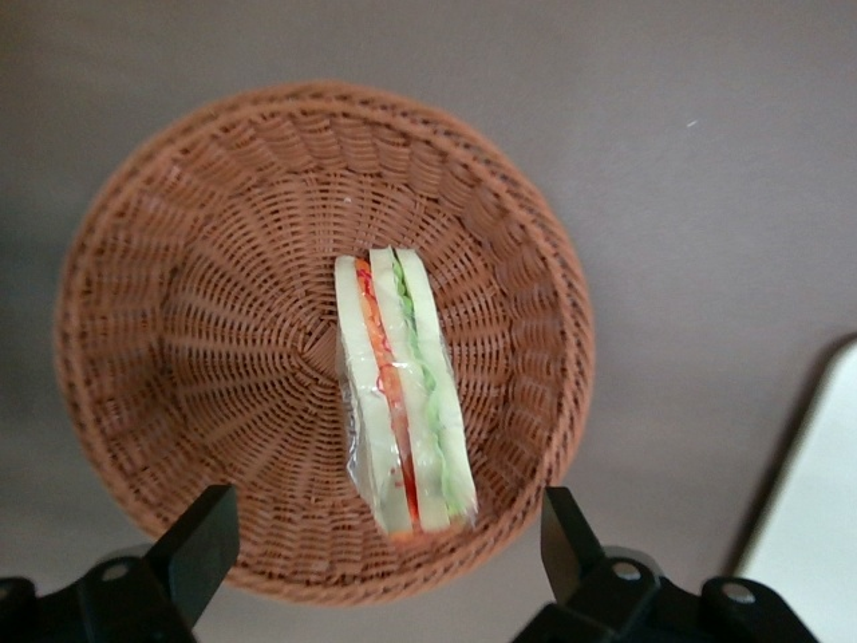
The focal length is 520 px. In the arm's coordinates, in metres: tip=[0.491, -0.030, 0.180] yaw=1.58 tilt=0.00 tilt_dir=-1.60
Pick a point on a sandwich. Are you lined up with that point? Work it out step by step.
Sandwich: pixel (402, 393)
Spot straight below the gripper: (404, 417)
Gap right in the image: about -0.001 m
Gap up in the image: about 0.009 m
Image right, in the arm's axes = (cos(yaw), sin(yaw)) = (cos(1.58), sin(1.58)) = (-0.009, 1.000)
Image up, in the arm's axes = (-sin(yaw), cos(yaw)) = (-1.000, -0.009)
Move = gap right * image right + gap up * image up = -0.001 * (-0.009, 1.000) + 0.009 * (-1.000, -0.009) = (-0.009, -0.001) m
New position = tip + move = (0.491, -0.030) + (-0.009, -0.001) = (0.482, -0.031) m
Distance to move = sqrt((-0.009)^2 + (-0.001)^2) = 0.009 m
Lined up (within 0.02 m)? 0.009 < 0.02, so yes
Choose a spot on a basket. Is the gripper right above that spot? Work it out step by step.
Basket: pixel (176, 348)
Spot straight below the gripper: (404, 417)
Gap right in the image: about -0.147 m
Gap up in the image: about 0.014 m
Image right, in the arm's axes = (cos(yaw), sin(yaw)) = (cos(1.58), sin(1.58)) = (-0.009, 1.000)
Image up, in the arm's axes = (-sin(yaw), cos(yaw)) = (-1.000, -0.009)
Move = gap right * image right + gap up * image up = -0.147 * (-0.009, 1.000) + 0.014 * (-1.000, -0.009) = (-0.013, -0.147) m
New position = tip + move = (0.491, -0.030) + (-0.013, -0.147) = (0.478, -0.177) m
Distance to move = sqrt((-0.013)^2 + (-0.147)^2) = 0.148 m
Lined up (within 0.02 m)? 0.148 >= 0.02, so no
